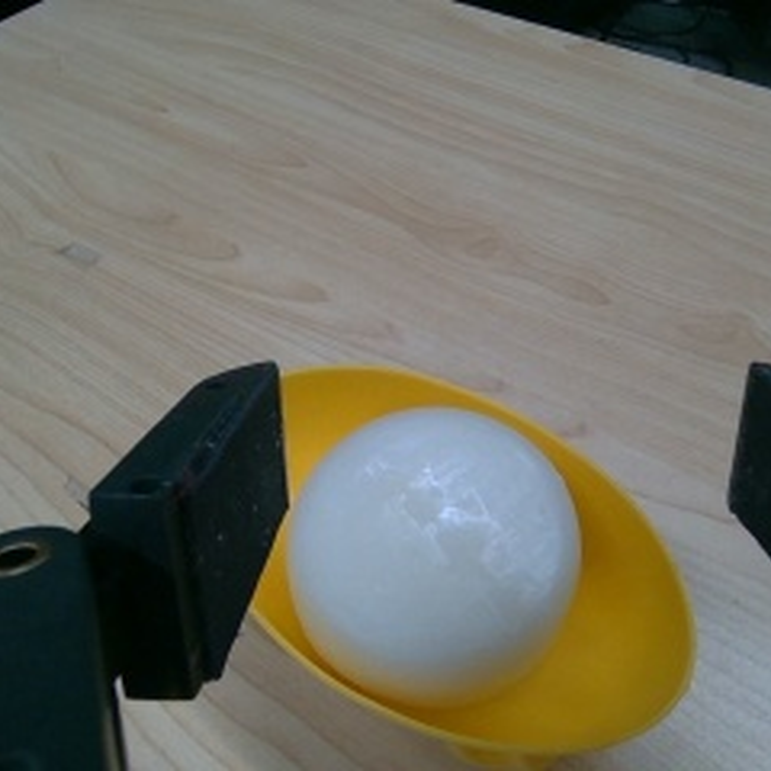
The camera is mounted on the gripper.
<question>Any idea how wide the white egg seen at x=435, y=534 is in metres?</question>
<answer>0.062m.</answer>
<question>Length of the straight line joining the yellow bowl seen at x=605, y=682 and the white egg seen at x=435, y=534 in metres?</question>
<answer>0.049m.</answer>
